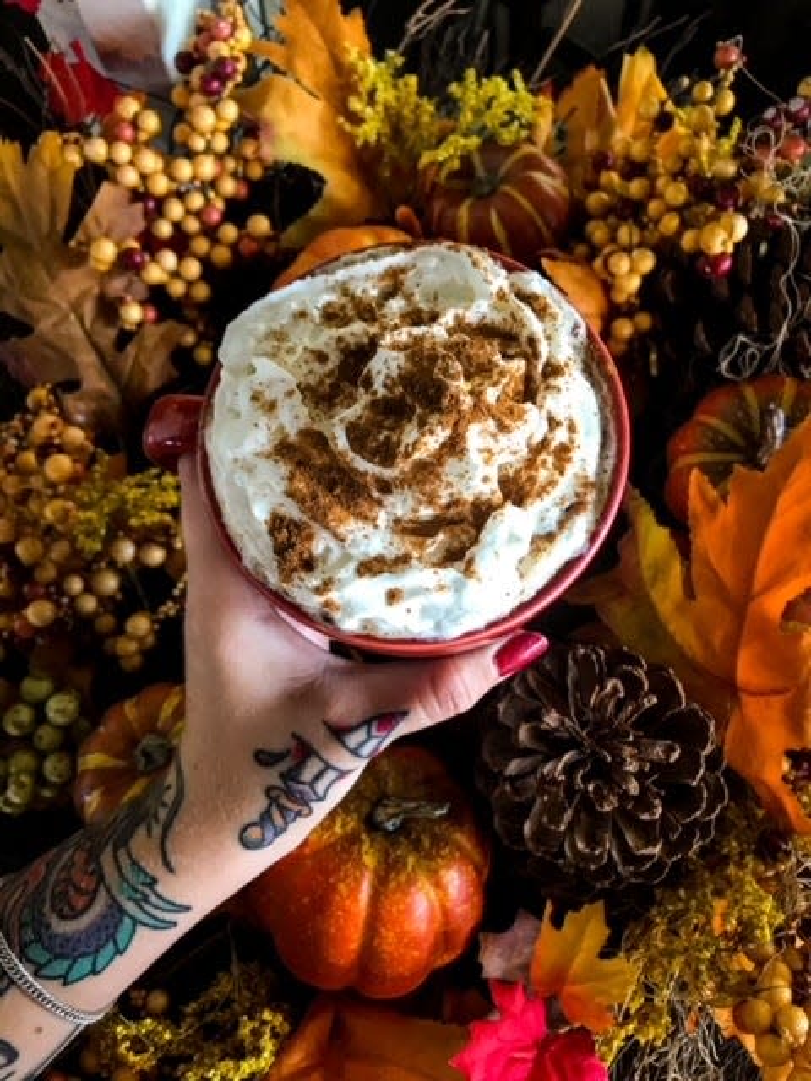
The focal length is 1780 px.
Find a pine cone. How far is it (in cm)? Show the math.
Pixel: (600, 771)
Edge pixels: (556, 646), (634, 885)
Apparent size = sqrt((634 - 556)^2 + (885 - 646)^2) = 251 px
True size ≈ 7.9 cm
Distance from the camera = focal length * true size / apparent size = 1780 * 7.9 / 251 = 56.0 cm
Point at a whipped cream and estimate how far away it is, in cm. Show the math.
Pixel: (411, 441)
Edge pixels: (215, 485), (607, 394)
Apparent size = sqrt((607 - 215)^2 + (485 - 394)^2) = 402 px
True size ≈ 10.7 cm
Distance from the camera = focal length * true size / apparent size = 1780 * 10.7 / 402 = 47.4 cm
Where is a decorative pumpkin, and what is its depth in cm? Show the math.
Pixel: (379, 880)
Edge pixels: (301, 978), (457, 786)
Apparent size = sqrt((457 - 301)^2 + (978 - 786)^2) = 247 px
True size ≈ 8.0 cm
Distance from the camera = focal length * true size / apparent size = 1780 * 8.0 / 247 = 57.7 cm
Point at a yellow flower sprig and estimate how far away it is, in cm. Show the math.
Pixel: (435, 120)
Edge pixels: (343, 120), (541, 115)
Apparent size = sqrt((541 - 343)^2 + (120 - 115)^2) = 198 px
True size ≈ 6.9 cm
Distance from the camera = focal length * true size / apparent size = 1780 * 6.9 / 198 = 62.0 cm
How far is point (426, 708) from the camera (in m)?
0.492
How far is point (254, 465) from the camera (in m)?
0.474
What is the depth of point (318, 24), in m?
0.617
